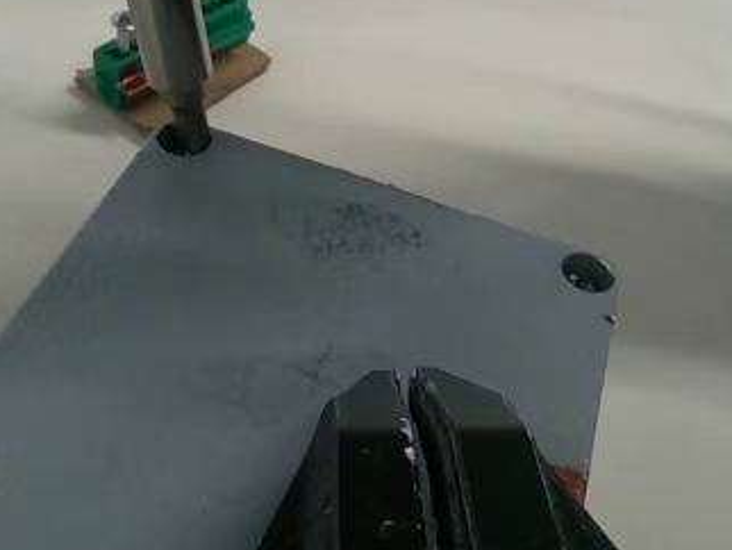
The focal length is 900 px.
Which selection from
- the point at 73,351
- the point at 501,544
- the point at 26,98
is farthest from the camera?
the point at 26,98

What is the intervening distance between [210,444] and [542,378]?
44 mm

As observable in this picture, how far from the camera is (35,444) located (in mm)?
96

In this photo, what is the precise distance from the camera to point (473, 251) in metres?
0.13

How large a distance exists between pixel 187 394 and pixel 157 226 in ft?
0.09

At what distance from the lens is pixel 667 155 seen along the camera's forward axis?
25.5 cm

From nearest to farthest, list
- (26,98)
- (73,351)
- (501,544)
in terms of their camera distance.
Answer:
(501,544), (73,351), (26,98)

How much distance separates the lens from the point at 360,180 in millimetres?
134

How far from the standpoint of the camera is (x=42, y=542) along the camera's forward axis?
0.09 m

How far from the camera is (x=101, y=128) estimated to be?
0.22 meters

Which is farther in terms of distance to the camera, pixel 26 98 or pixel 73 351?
pixel 26 98

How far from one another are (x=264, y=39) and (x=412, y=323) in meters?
0.16

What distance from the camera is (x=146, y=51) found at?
0.12 metres

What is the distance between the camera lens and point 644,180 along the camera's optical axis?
245 millimetres

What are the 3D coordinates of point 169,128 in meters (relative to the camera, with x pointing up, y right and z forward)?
(0.021, -0.029, 0.130)

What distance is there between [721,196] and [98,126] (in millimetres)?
165

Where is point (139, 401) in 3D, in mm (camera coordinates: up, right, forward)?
(-15, -26, 101)

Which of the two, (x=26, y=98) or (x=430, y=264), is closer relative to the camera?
(x=430, y=264)

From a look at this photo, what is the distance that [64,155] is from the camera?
0.698 ft

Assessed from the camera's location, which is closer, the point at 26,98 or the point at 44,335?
the point at 44,335

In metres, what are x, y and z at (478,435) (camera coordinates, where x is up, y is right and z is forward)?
(-0.014, 0.010, 0.079)

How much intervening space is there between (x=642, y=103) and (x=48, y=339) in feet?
0.69
